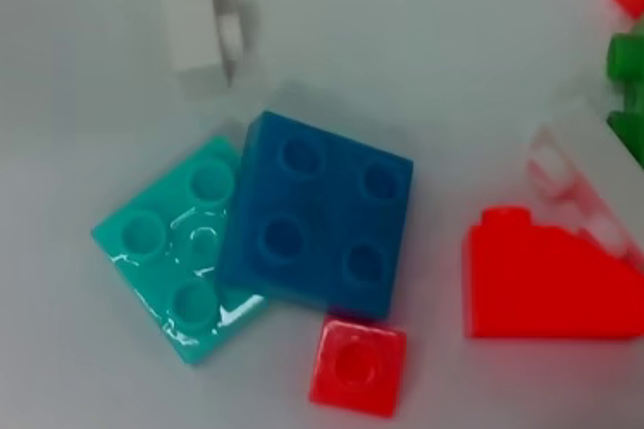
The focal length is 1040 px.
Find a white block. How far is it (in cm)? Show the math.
Pixel: (581, 162)
Endpoints: (579, 209), (636, 162)
Apparent span = √((636 − 579)² + (209 − 162)²) = 74 px
Real span ≈ 1.3 cm
Depth = focal length × real span ÷ apparent span = 1040 × 1.3 ÷ 74 = 18.3 cm
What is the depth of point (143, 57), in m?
0.21
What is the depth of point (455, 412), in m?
0.19
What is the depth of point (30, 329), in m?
0.20
